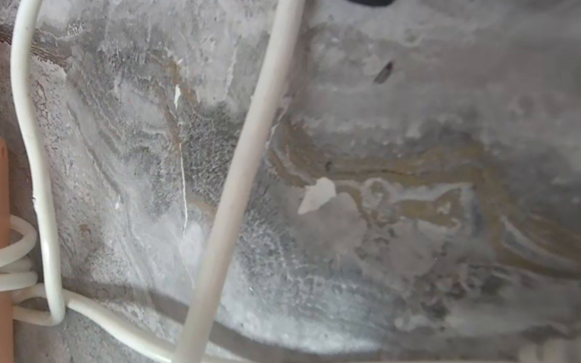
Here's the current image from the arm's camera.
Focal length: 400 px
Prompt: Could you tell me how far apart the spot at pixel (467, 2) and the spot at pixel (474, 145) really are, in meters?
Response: 0.030 m

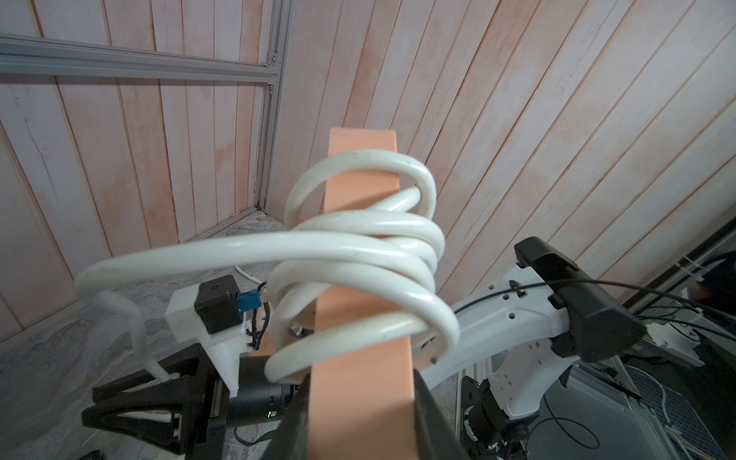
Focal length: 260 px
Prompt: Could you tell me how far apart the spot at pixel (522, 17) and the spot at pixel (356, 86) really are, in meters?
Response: 0.354 m

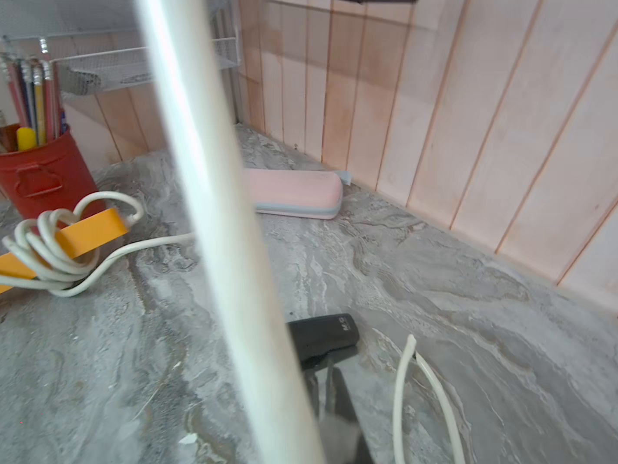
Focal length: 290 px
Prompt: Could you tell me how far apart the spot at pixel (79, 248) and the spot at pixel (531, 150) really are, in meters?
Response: 0.525 m

